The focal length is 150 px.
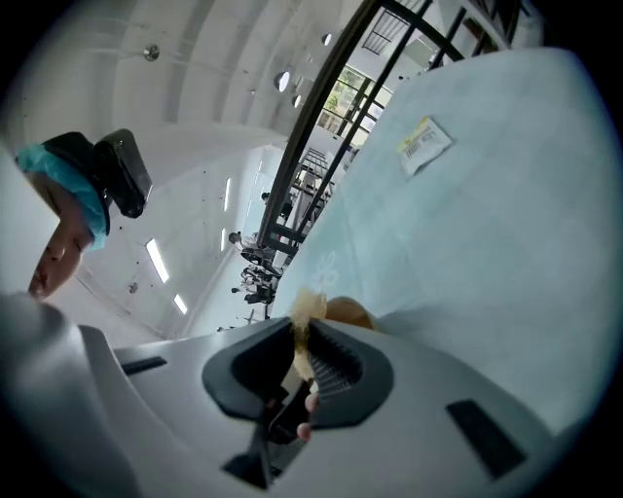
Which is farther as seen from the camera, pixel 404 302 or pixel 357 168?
pixel 357 168

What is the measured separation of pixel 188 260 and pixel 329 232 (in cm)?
521.2

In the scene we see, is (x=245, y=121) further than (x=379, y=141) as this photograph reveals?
Yes

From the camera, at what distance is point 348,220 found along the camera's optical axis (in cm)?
35.3

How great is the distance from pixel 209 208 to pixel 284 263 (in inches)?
154.74

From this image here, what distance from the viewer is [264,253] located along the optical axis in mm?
2510

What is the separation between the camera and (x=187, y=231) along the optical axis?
3538 mm

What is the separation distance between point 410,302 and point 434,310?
30 mm

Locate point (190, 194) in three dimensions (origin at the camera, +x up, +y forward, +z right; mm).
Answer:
(1409, 3143, -3015)

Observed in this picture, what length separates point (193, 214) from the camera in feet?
11.698

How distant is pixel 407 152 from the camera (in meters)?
0.198

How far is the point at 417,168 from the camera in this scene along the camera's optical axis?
17.3cm

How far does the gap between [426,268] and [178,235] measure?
467.2 centimetres

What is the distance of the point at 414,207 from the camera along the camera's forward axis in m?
0.169

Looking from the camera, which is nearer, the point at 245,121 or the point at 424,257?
the point at 424,257

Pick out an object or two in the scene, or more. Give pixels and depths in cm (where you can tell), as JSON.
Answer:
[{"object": "white label", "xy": [424, 144], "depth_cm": 16.1}, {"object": "bowl", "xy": [351, 314]}]

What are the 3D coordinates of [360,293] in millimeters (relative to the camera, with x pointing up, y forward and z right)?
(-73, 220, 88)

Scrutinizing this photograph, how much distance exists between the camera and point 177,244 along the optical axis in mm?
3251
